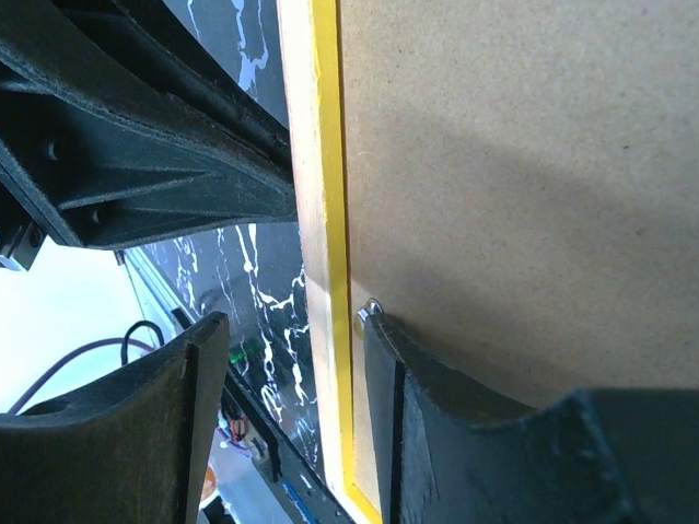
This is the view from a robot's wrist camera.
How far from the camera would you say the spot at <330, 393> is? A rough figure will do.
Around 187 mm.
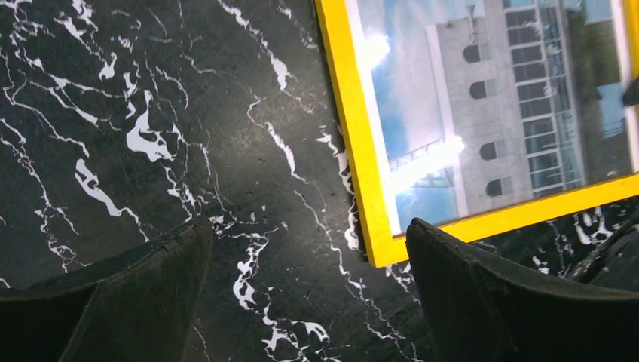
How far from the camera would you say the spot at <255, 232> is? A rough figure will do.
Around 282 mm.
